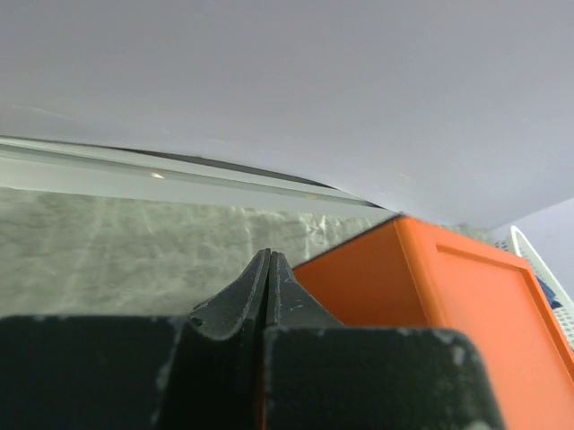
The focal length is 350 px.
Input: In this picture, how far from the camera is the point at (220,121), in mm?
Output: I'd estimate 252 mm.
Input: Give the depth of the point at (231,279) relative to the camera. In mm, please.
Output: I'd estimate 244 mm.
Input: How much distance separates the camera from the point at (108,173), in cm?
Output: Somewhere near 22.2 cm.
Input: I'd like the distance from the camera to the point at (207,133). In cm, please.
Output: Its depth is about 26.2 cm.
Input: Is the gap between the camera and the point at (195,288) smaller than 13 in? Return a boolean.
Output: true
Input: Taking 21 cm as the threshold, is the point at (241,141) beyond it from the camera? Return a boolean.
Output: true
